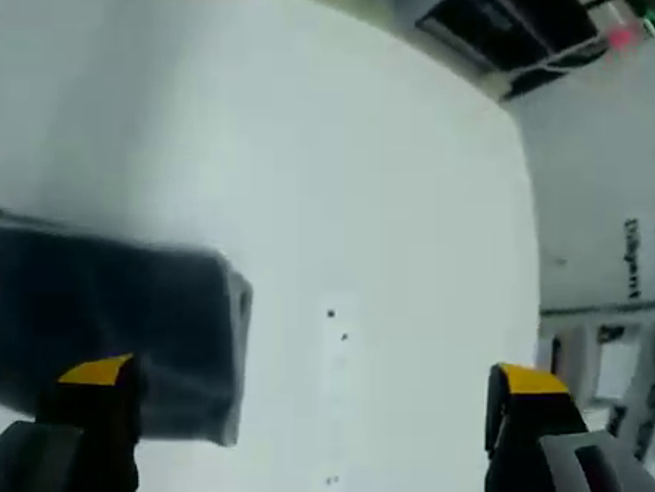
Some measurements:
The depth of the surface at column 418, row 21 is 154.8 cm.
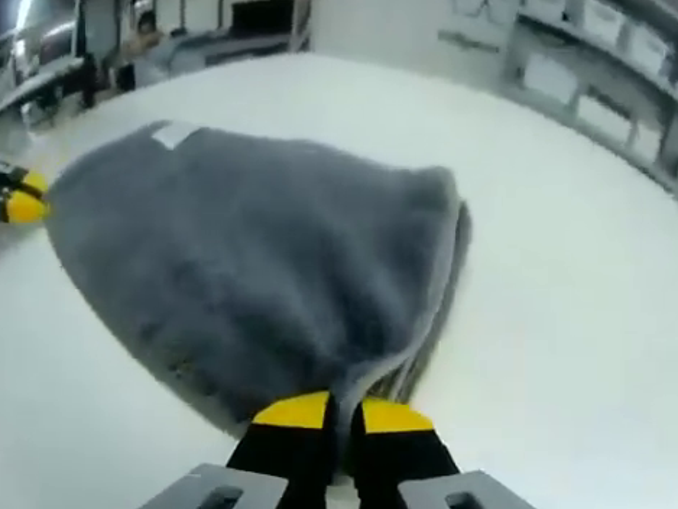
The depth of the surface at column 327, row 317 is 12.4 cm.
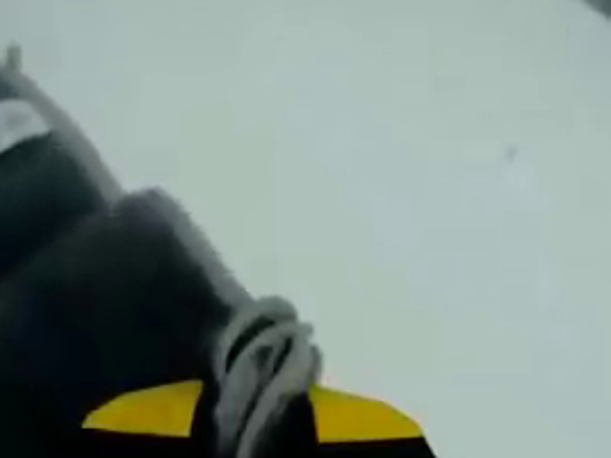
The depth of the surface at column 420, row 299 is 23.8 cm.
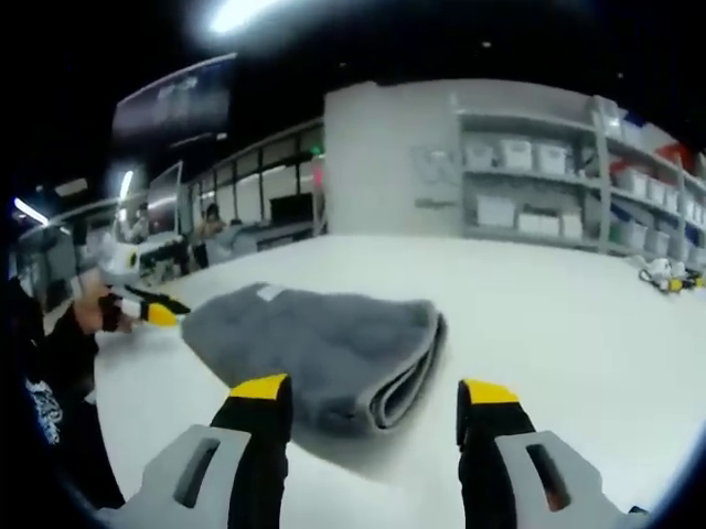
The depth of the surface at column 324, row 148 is 276.6 cm.
